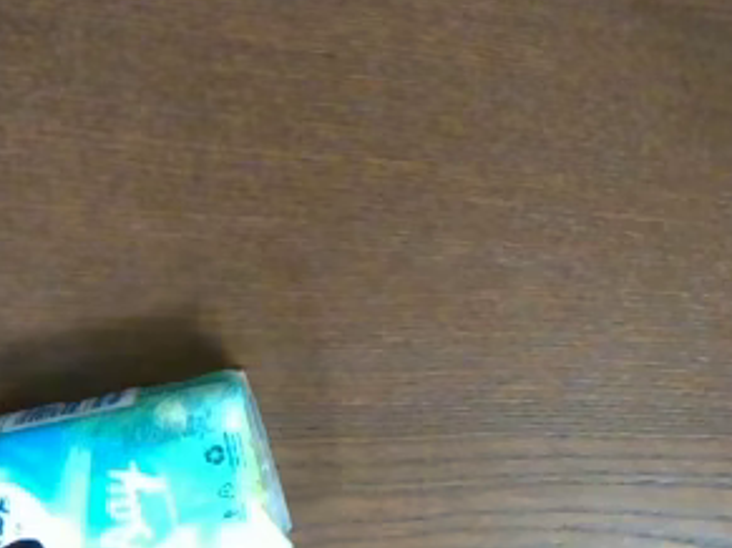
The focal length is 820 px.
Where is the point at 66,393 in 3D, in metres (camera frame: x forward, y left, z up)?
(0.230, 0.079, -0.032)

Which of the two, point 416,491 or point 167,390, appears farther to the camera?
point 416,491

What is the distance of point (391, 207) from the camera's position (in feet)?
0.750

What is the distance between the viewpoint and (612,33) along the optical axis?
0.227 meters

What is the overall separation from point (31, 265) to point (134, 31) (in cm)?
6.7

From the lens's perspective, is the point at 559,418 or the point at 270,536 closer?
the point at 270,536

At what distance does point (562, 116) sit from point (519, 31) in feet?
0.087

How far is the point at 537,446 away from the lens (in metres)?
0.234

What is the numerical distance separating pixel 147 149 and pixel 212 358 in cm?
5.9

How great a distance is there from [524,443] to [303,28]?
0.432 ft

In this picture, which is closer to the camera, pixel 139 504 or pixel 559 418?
pixel 139 504

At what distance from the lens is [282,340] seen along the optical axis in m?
0.231

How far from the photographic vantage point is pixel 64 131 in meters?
0.226

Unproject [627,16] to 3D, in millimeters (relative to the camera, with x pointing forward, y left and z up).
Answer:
(226, -75, 73)

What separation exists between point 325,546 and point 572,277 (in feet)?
0.343

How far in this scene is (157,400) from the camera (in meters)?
0.209

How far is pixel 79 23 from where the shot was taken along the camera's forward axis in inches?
8.82

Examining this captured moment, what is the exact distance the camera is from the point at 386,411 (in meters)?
0.233

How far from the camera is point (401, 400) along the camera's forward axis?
232 millimetres

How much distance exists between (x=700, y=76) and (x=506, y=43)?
0.058 m

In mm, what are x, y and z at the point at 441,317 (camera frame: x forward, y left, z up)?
(231, -22, -13)
